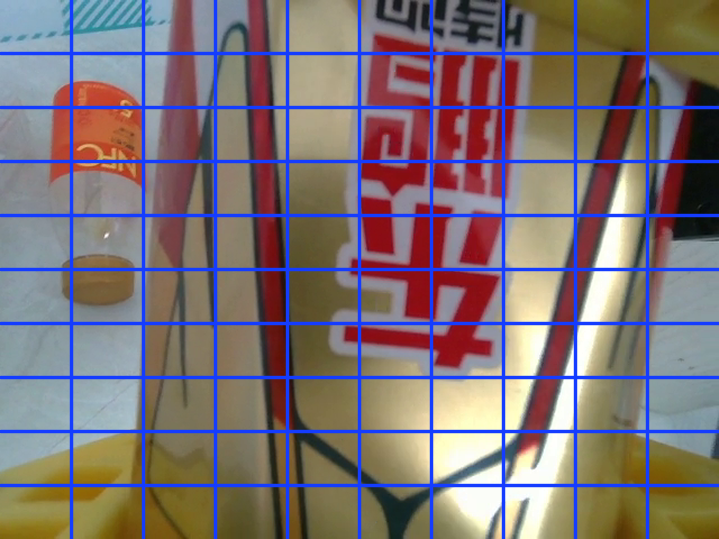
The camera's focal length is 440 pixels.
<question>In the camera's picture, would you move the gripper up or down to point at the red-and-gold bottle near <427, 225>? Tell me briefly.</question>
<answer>Go up.</answer>
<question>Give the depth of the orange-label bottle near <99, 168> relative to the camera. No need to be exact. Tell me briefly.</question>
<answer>Around 28 cm.</answer>
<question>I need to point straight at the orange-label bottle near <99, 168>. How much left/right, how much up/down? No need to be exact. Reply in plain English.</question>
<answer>16 cm to the left and 1 cm up in the gripper's frame.</answer>
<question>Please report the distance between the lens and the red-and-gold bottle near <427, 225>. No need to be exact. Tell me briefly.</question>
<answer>5 cm.</answer>
